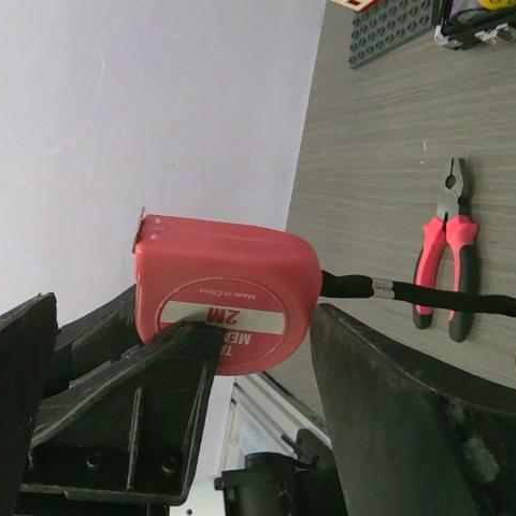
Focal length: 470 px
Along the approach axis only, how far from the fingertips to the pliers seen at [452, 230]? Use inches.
roughly 7.6 inches
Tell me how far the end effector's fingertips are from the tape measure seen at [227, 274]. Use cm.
roughly 2.1 centimetres
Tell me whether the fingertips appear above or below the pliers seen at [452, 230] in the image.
below
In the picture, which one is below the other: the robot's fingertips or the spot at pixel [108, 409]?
the spot at pixel [108, 409]
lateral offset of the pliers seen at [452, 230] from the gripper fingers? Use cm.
right 22.9 centimetres
